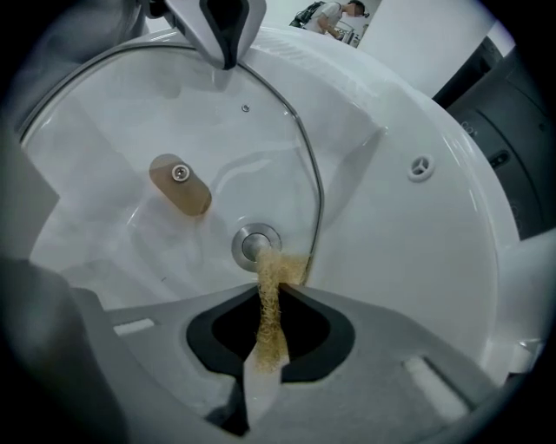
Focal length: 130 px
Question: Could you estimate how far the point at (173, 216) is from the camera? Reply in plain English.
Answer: The z-distance from the camera to the point at (173, 216) is 13.8 centimeters.

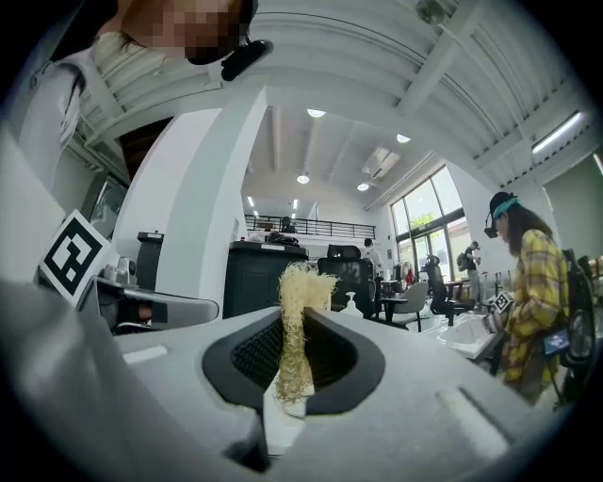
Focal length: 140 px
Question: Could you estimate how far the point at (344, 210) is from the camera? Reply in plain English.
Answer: The z-distance from the camera to the point at (344, 210) is 702.0 centimeters.

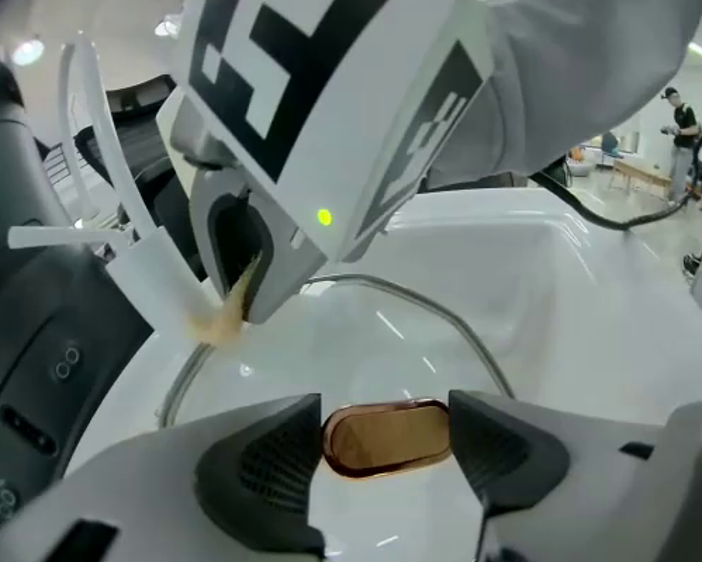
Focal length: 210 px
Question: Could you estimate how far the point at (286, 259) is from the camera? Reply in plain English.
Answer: The z-distance from the camera to the point at (286, 259) is 12.3 centimeters.

